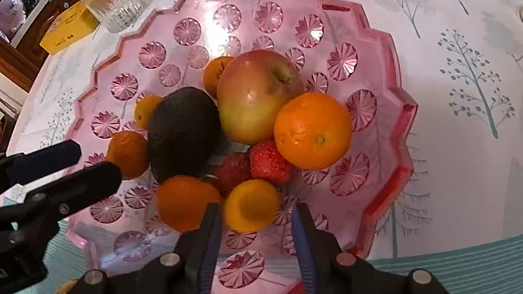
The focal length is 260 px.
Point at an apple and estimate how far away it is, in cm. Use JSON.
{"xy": [258, 81], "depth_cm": 15.9}
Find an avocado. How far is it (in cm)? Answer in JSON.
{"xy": [183, 134], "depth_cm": 18.0}
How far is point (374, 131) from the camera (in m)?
0.138
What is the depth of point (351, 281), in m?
0.064
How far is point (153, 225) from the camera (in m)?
0.180
